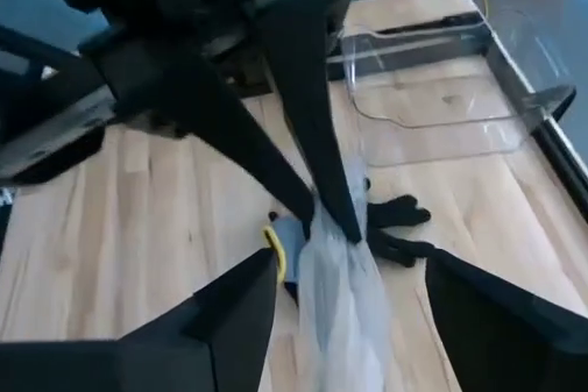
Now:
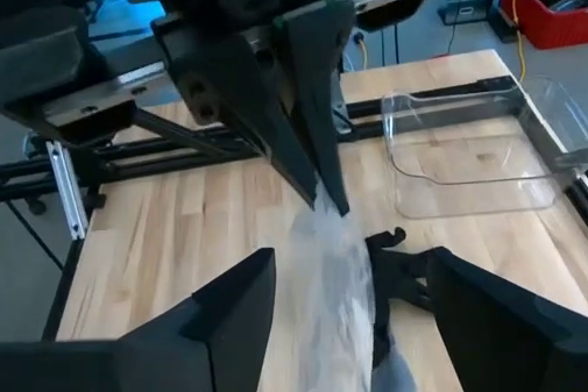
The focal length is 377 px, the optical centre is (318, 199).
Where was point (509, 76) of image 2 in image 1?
[476, 12]
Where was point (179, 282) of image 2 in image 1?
[128, 242]
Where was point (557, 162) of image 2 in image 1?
[524, 102]
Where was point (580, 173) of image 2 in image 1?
[547, 114]
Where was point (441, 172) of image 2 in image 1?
[407, 117]
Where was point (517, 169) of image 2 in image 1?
[484, 111]
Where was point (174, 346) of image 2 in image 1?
on the gripper
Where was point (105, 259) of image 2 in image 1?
[39, 225]
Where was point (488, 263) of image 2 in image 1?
[454, 211]
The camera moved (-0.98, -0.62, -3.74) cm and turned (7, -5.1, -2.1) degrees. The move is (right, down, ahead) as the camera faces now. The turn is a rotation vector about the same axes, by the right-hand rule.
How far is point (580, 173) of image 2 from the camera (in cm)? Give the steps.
Match in image 1: (547, 114)
Lens distortion: small
With the camera's turn undone = (547, 114) rotated by (-7, 5.1, 2.1) degrees = (593, 167)
Shift in x = 593 − 580 = 13 px
Pixels from centre = 593 − 318 = 275 px
Depth = (focal length × move right − pixels from centre × move ahead) ÷ shift = (377 × (-0.98) − 275 × (-3.74)) ÷ 13 = (-369.46 − (-1028.5)) ÷ 13 = 659.04 ÷ 13 = 50.7 cm
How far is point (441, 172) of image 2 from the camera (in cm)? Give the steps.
Match in image 1: (407, 117)
Lens distortion: small
With the camera's turn undone = (407, 117) rotated by (-7, 5.1, 2.1) degrees = (443, 167)
Shift in y = 167 − 172 = -5 px, too small to triangulate
Depth ≈ 58.9 cm
